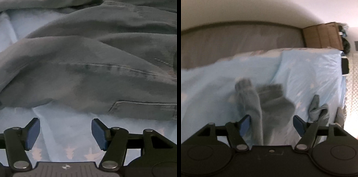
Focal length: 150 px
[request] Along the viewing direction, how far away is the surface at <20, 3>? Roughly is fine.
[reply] about 305 millimetres
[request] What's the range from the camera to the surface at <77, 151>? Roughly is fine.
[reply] about 281 millimetres
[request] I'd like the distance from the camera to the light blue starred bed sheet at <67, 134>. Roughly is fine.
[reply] about 288 millimetres
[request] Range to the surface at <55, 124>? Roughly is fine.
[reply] about 292 millimetres
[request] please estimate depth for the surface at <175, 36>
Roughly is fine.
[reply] about 285 millimetres
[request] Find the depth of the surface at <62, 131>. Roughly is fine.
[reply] about 289 millimetres
